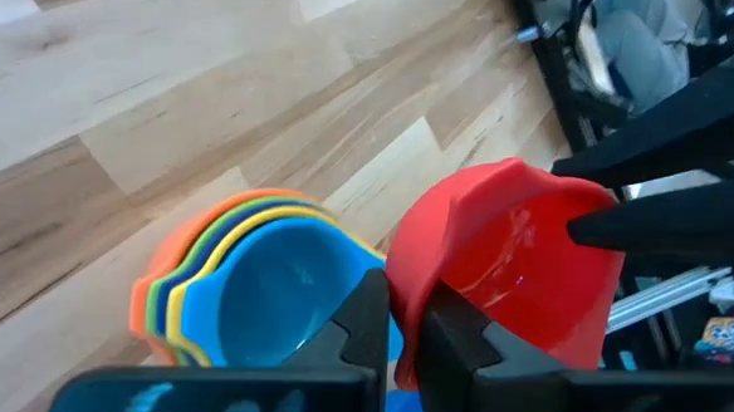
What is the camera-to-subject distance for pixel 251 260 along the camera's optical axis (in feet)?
0.455

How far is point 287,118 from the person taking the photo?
8.83 inches

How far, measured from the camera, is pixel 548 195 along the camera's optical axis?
0.100 metres

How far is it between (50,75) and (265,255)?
11.0 cm

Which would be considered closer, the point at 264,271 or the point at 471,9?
the point at 264,271

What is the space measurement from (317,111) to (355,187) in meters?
0.051

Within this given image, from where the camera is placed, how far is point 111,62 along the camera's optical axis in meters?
0.170

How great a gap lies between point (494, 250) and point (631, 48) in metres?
1.791

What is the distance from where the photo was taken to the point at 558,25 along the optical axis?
40.6cm

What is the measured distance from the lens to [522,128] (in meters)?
0.397

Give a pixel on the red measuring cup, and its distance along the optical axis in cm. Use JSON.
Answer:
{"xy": [502, 279], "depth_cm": 12.6}

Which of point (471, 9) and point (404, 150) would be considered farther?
point (471, 9)

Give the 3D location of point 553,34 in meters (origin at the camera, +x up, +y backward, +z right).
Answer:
(0.170, -0.406, 0.185)

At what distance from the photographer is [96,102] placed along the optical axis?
165mm

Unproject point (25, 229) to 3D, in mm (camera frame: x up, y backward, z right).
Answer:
(-9, -146, -124)

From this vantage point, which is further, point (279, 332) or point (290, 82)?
point (290, 82)

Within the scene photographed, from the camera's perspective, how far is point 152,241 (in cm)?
17.3

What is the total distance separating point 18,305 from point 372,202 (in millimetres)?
177
